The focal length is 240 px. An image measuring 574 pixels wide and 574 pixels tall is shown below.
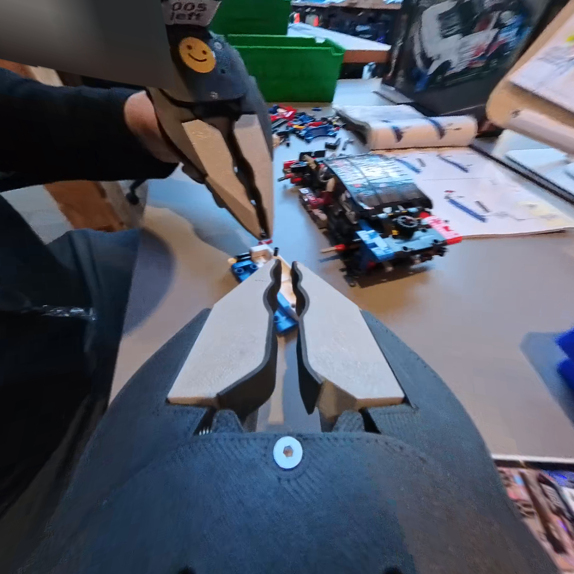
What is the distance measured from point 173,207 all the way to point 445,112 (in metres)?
0.655

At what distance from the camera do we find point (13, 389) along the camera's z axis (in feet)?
0.610

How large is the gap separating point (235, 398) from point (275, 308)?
0.478 ft

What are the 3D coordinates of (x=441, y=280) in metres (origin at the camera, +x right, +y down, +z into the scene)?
(0.158, -0.007, 0.247)

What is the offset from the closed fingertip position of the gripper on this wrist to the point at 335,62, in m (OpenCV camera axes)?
(0.116, -0.516, 0.416)

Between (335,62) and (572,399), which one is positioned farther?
(335,62)

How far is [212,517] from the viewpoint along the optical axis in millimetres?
41

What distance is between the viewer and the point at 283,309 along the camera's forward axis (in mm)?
212

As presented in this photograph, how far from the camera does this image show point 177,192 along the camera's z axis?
1.112 ft

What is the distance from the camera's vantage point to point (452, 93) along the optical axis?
544 mm

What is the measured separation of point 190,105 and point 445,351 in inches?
10.95

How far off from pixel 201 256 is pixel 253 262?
0.060 m

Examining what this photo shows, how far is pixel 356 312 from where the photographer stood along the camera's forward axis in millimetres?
94

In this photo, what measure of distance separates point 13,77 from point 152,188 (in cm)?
14.7

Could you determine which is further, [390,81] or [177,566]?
[390,81]

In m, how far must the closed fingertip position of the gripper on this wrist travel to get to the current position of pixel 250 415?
0.102

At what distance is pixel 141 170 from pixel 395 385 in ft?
1.071

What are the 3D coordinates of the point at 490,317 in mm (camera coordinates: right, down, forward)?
(185, 28, 219)

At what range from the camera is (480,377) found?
0.603 feet

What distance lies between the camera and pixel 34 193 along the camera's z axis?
1509 mm

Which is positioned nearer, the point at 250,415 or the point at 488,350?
the point at 250,415

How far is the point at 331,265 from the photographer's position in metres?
0.257

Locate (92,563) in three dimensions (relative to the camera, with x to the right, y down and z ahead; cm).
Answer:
(-3.0, 4.2, 3.7)

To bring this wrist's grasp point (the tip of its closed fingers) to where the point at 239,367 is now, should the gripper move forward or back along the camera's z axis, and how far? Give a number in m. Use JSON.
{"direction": "back", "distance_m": 0.081}

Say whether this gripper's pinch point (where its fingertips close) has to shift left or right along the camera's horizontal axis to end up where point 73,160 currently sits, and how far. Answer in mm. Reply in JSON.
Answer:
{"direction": "left", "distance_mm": 228}

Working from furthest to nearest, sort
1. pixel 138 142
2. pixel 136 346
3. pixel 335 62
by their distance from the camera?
pixel 335 62, pixel 138 142, pixel 136 346

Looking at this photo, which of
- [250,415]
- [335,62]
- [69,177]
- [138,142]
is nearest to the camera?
[250,415]
